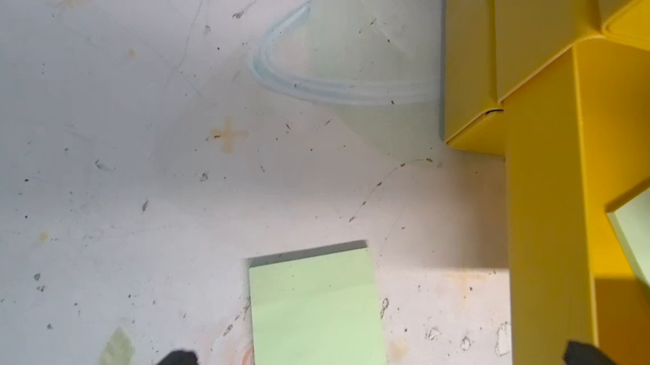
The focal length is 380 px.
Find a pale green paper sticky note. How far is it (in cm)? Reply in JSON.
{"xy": [318, 335], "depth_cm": 23.7}
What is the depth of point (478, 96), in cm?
23.7
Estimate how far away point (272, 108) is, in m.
0.27
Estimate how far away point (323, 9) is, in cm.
30.1
